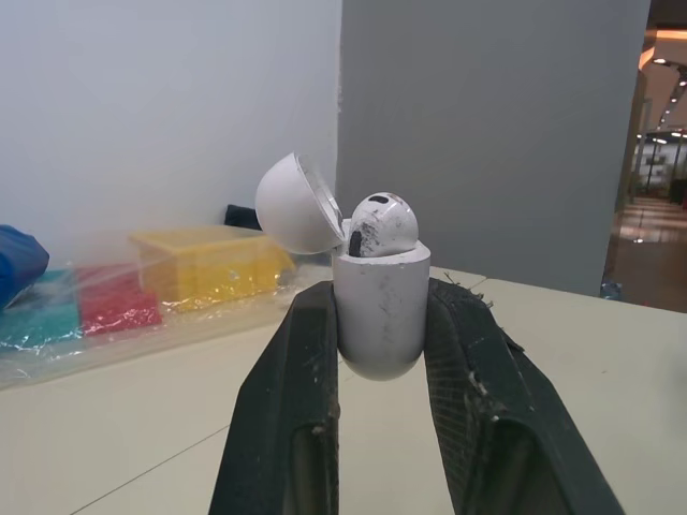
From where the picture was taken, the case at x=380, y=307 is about 8.1 cm away.
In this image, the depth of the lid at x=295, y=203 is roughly 8.0 cm.
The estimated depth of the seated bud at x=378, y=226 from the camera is 8.2 cm.
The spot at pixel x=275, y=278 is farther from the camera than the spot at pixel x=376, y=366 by 43.3 cm.
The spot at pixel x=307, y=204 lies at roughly 8.0 cm from the camera.
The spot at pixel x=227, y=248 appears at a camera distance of 50.5 cm.
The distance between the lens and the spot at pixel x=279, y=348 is 7.3 cm.
